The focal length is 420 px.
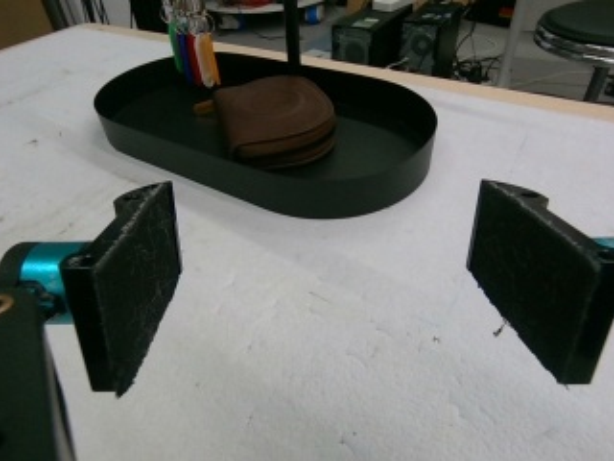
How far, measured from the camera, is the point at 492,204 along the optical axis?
0.335ft

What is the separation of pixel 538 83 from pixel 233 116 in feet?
6.359

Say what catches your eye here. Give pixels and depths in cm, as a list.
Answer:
- brown pouch (279, 120): 30.3 cm
- black oval tray (384, 173): 24.7 cm

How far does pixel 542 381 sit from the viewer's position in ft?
0.582

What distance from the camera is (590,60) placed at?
2.777 feet

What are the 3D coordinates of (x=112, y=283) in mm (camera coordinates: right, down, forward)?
(-35, 9, 73)

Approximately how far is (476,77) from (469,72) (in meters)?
0.060

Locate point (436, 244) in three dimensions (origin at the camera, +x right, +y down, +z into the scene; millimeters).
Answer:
(73, 8, 240)

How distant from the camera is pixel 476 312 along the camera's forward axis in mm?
205

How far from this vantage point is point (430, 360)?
0.613 feet

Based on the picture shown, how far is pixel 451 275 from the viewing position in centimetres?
22.3

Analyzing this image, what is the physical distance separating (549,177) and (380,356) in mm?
183

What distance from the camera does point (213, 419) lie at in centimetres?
17.0

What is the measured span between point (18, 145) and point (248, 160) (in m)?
0.226

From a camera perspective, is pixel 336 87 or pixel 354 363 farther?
pixel 336 87

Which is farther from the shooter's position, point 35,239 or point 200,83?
point 200,83

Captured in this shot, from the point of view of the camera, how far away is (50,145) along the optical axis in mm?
354

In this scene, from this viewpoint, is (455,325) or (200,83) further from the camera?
(200,83)
